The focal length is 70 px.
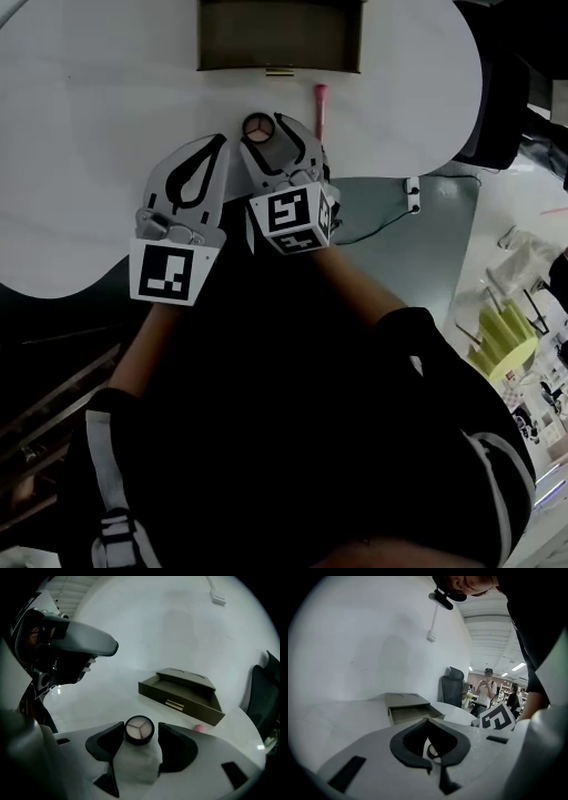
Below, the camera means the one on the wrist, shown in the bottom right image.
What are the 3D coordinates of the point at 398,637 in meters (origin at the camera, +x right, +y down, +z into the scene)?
(-0.191, -0.326, 0.352)

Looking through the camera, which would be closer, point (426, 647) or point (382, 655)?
point (382, 655)

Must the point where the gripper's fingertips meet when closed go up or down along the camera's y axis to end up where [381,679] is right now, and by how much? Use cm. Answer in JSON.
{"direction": "up", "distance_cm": 10.3}

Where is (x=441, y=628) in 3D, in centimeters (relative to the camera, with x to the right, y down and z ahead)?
(16.6, -69.2, 61.4)

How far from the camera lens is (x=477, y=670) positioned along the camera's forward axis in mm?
5458

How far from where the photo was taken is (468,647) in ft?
5.119

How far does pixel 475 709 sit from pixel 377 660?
122.2cm

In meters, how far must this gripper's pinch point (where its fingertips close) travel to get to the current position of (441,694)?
0.873

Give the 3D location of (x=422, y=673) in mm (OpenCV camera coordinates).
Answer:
(-46, -125, 589)

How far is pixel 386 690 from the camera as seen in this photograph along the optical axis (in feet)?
1.296

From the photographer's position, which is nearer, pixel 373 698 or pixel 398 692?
pixel 373 698

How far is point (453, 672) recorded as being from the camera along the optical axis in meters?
0.839

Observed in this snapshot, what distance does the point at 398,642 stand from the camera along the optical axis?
1.192 feet

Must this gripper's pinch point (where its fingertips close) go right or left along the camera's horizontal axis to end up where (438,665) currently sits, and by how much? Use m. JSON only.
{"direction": "right", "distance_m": 0.114}

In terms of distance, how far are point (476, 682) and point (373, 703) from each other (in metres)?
7.563

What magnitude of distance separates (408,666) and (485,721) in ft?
1.652

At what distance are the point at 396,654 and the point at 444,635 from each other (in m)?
0.657

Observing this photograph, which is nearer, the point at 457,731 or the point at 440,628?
the point at 457,731

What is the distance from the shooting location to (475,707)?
32.62 inches

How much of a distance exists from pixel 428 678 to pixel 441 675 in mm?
236

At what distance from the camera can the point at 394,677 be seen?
41.6 centimetres

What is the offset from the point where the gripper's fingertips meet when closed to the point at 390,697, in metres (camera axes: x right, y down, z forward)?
(-0.220, 0.003, 0.237)

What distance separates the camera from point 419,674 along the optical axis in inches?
22.18

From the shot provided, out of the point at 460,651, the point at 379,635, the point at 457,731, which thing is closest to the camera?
the point at 457,731

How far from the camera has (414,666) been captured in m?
0.505

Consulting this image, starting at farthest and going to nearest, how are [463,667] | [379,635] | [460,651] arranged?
[463,667] > [460,651] > [379,635]

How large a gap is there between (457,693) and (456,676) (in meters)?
0.260
